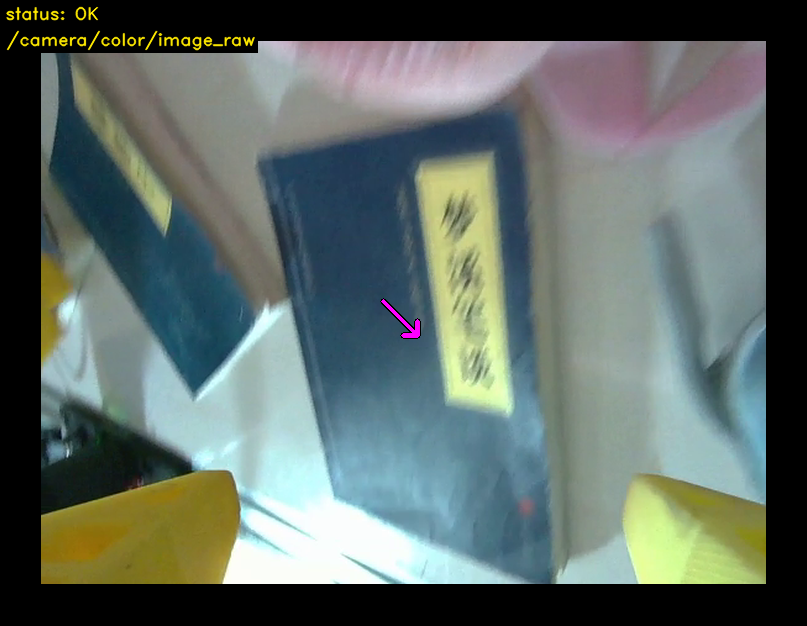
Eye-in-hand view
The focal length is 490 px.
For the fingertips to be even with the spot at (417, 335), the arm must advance 10.5 cm.
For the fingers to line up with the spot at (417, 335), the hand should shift 0.6 cm to the left.
